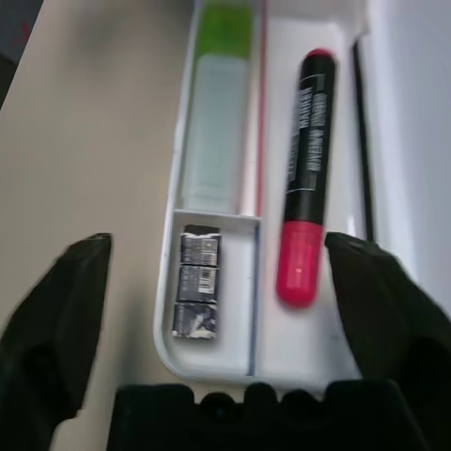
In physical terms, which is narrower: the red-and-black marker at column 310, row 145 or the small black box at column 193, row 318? the small black box
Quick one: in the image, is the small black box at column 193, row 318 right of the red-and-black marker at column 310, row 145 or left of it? left
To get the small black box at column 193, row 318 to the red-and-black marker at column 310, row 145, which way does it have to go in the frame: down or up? up
